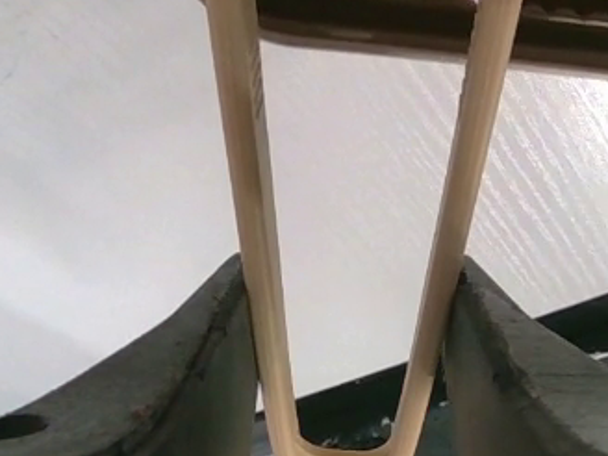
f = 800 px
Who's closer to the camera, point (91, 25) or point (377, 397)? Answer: Point (91, 25)
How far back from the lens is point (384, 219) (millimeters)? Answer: 255 mm
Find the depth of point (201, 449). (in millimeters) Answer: 89 mm
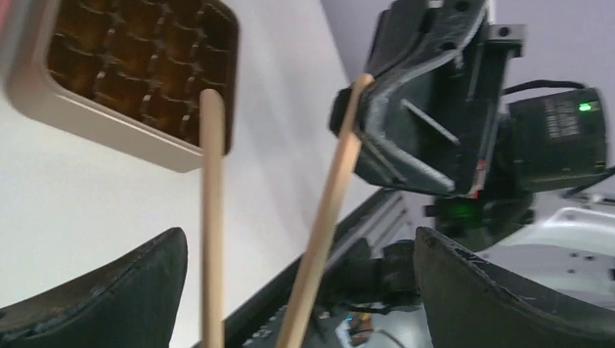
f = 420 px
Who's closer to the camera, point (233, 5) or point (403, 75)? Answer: Point (403, 75)
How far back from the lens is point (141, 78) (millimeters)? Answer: 370 mm
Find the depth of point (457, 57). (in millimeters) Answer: 198 mm
